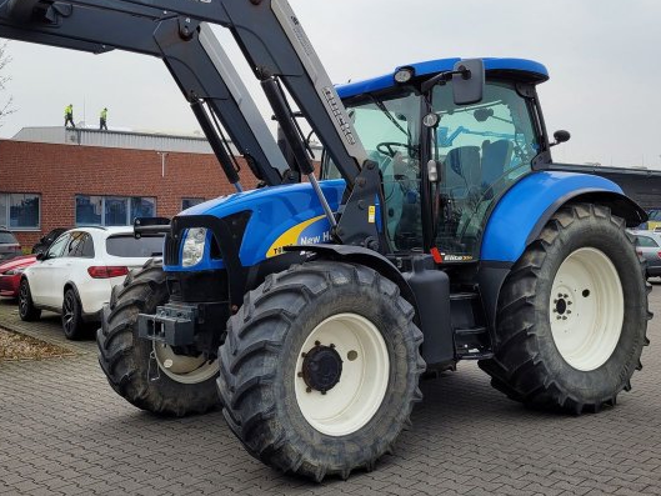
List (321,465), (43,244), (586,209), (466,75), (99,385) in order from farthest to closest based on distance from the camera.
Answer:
(43,244), (99,385), (586,209), (466,75), (321,465)

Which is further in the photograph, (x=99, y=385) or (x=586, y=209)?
(x=99, y=385)

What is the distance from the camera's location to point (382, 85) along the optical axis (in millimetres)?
6164

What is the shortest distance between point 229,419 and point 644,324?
3.93 metres

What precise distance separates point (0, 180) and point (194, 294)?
24.9m

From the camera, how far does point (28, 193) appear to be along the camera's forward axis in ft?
91.5

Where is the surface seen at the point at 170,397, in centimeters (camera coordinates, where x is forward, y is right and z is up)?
(605, -128, -120)

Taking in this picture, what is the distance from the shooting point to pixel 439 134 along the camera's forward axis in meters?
6.03

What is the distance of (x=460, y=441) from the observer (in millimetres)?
5466

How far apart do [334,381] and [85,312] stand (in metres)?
6.60

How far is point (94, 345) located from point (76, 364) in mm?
1282

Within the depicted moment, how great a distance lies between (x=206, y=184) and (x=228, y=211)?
2823cm

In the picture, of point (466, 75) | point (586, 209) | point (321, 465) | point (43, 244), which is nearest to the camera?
point (321, 465)

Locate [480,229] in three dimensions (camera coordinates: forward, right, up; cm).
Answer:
(614, 120, 15)

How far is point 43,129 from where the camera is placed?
36711mm

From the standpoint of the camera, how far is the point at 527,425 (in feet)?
19.3

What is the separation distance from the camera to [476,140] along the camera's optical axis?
629 cm

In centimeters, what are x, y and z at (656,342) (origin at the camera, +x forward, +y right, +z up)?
(1035, 436, -127)

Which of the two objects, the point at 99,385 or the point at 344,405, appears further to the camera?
the point at 99,385

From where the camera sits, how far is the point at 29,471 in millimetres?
4871

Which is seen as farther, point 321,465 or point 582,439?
point 582,439

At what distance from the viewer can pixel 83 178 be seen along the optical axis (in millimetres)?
29161

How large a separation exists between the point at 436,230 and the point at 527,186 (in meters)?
0.93
